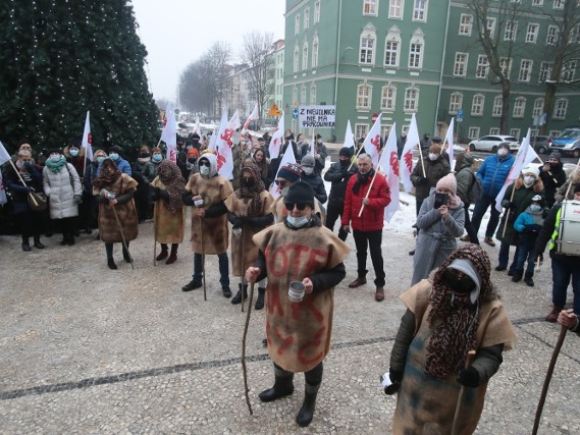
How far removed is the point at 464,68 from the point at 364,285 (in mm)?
40685

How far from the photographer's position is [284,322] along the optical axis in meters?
3.08

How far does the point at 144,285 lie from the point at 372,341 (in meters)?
3.46

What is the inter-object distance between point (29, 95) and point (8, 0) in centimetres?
171

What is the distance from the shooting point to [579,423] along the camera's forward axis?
3.33 m

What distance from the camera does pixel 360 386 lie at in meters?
3.75

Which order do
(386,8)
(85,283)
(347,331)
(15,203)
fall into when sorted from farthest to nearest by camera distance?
(386,8), (15,203), (85,283), (347,331)

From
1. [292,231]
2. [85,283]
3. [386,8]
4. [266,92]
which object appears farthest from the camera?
[266,92]

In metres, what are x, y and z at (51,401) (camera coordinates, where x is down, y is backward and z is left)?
(1.61, -3.51, 2.08)

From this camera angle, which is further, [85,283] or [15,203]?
[15,203]

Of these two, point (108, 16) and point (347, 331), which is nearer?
point (347, 331)

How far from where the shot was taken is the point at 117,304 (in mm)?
5399

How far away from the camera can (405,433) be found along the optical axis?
2.46 meters

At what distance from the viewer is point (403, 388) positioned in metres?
2.46

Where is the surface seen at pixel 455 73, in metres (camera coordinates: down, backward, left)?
(-14.37, -39.74, -16.52)

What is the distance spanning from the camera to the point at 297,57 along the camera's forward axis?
4412 centimetres

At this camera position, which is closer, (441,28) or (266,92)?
(441,28)

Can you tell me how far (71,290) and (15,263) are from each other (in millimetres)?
1807

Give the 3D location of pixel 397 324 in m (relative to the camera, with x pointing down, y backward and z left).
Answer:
(1.33, -4.97, -1.34)

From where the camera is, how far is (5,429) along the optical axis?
320cm

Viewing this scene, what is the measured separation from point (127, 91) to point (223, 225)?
516 centimetres

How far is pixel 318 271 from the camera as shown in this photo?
3029mm

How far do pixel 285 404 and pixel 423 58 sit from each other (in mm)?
39117
